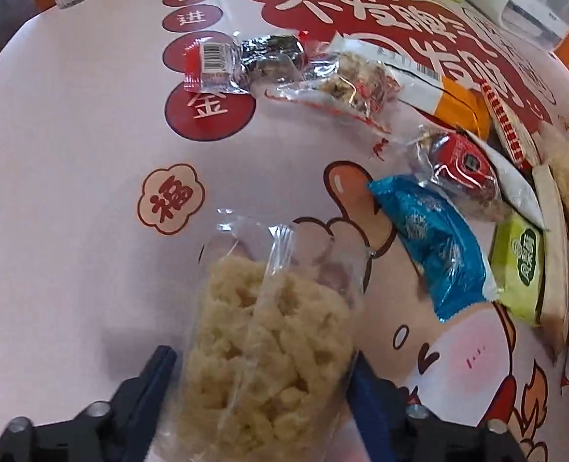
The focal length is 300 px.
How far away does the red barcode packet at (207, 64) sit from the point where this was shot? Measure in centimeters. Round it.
About 18 cm.
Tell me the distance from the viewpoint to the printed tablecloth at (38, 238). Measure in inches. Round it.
The camera is 5 in from the printed tablecloth at (38, 238).
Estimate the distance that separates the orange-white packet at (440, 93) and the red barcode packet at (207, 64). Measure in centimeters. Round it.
It's about 16 cm.
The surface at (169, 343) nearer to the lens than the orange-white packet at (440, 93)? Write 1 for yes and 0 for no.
1
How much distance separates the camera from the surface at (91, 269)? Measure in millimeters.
It's roughly 123 mm from the lens.
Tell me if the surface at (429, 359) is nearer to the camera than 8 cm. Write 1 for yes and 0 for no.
0
